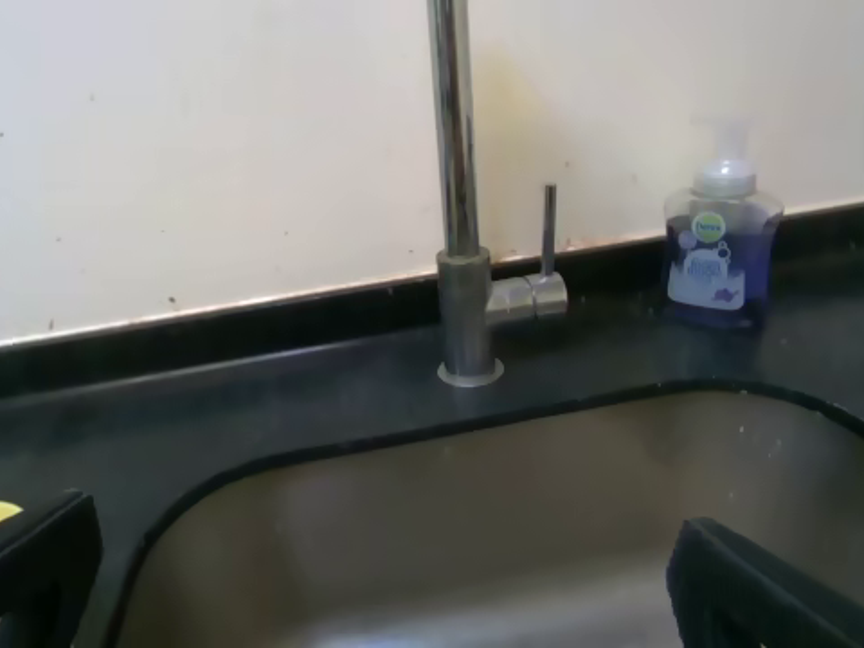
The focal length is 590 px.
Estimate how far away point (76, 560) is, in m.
0.091
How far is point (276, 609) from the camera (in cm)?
42.8
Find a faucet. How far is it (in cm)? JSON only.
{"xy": [481, 303], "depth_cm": 42.1}
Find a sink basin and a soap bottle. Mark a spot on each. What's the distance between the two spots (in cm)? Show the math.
Sink basin: pixel (481, 539), depth ≈ 44.7 cm
Soap bottle: pixel (724, 216), depth ≈ 45.4 cm
Gap in the image plane ≈ 31.1 cm
Depth gap = 45.4 - 44.7 = 0.7 cm
Distance = √(gap in the image plane² + depth gap²) = √(31.1² + 0.7²) = 31.1 cm
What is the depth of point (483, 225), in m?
0.514
